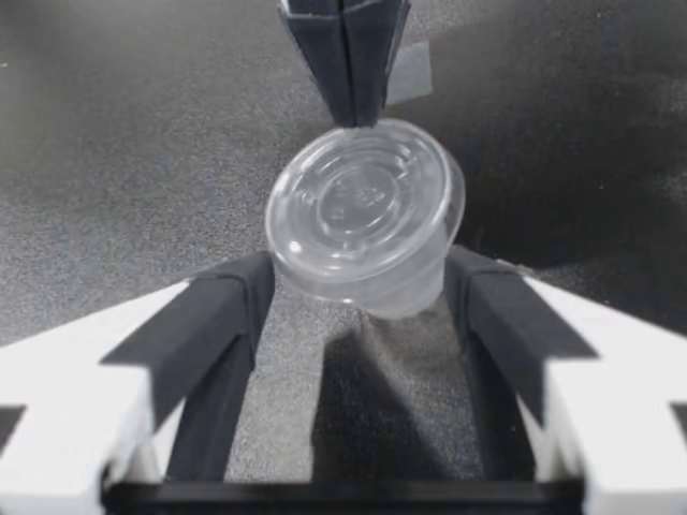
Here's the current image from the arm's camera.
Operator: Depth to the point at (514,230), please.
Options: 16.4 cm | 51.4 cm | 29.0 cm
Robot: 16.4 cm
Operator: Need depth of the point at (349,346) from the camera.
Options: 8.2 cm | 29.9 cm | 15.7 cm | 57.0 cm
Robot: 15.7 cm
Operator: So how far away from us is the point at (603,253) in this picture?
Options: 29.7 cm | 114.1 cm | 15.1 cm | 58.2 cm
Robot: 15.1 cm
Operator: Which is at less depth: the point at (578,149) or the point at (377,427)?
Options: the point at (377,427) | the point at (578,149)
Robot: the point at (377,427)
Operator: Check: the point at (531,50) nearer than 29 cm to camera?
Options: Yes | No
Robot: Yes
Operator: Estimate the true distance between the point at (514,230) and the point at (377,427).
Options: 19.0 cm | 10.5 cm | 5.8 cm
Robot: 5.8 cm
